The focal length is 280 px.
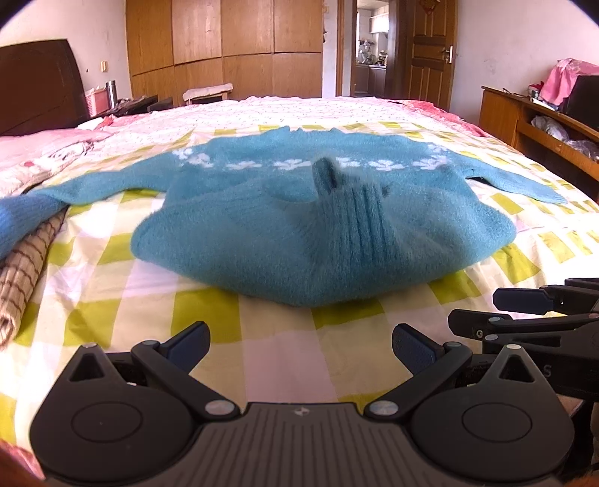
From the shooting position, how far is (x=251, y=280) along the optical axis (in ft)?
0.685

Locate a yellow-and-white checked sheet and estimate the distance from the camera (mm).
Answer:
[224,337], 193 mm

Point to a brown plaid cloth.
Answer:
[26, 270]

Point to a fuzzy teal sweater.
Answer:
(299,232)

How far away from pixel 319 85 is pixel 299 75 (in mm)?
205

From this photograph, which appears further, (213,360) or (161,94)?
(161,94)

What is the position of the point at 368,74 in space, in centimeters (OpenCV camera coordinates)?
(145.7, -398.1, 487.6)

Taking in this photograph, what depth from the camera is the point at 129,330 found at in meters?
0.191

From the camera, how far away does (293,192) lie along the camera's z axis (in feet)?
1.045

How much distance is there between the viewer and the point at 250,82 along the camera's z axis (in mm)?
1945

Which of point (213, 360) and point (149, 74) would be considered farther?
point (149, 74)

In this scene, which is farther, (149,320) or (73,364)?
(149,320)

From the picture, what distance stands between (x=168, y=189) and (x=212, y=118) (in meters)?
0.586

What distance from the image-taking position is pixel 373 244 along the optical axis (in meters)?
0.175

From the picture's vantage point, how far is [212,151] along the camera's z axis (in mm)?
421

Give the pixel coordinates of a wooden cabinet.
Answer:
(542, 120)

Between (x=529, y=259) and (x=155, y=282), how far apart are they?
1.350ft

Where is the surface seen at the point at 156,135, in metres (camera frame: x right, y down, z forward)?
(-0.440, -0.383, 0.709)

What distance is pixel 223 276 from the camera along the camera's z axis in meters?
0.212

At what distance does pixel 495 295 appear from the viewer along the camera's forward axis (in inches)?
7.41

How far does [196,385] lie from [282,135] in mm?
509
